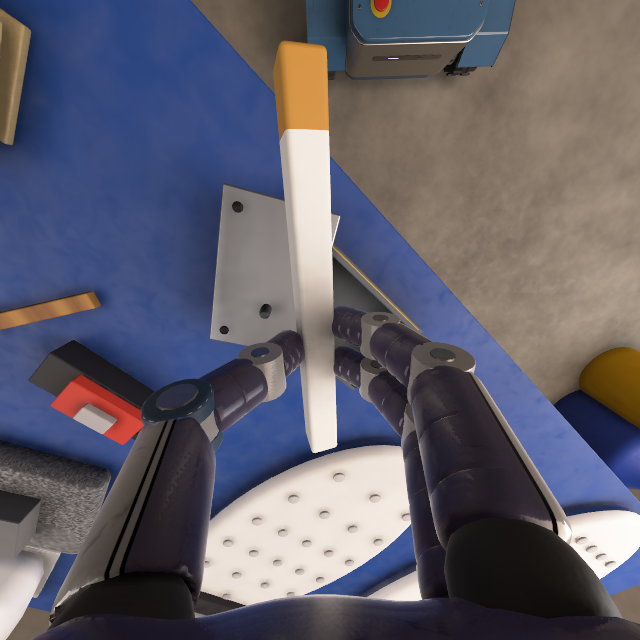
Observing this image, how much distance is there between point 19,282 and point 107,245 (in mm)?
124

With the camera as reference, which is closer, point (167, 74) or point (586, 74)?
point (167, 74)

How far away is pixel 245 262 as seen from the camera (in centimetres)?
25.4

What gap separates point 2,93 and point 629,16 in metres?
1.574

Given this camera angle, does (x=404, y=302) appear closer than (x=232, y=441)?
Yes

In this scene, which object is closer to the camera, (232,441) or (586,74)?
(232,441)

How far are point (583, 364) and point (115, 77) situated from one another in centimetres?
200.0

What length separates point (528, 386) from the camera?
1.301 ft

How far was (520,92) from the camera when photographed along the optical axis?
0.852 meters

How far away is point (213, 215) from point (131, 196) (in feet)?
0.280

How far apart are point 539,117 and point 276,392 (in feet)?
4.404

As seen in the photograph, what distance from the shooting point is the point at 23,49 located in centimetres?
21.5

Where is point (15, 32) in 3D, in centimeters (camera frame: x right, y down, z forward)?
(-25.5, -24.0, 20.8)

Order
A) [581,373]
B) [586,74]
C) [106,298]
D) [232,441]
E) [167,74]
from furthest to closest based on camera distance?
[581,373]
[586,74]
[232,441]
[106,298]
[167,74]

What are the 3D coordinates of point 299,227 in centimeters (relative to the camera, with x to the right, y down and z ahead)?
(-0.8, -3.6, 9.8)

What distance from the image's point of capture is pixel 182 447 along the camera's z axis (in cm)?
6.2

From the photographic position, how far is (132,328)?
32.9 cm

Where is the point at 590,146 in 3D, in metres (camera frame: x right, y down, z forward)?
(1.005, -0.645, 0.926)

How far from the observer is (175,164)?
0.257 meters

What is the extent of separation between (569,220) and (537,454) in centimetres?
107.3

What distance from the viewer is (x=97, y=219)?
0.275 m

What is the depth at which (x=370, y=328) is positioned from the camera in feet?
0.332

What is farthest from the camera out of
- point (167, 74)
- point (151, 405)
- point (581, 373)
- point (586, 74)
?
point (581, 373)
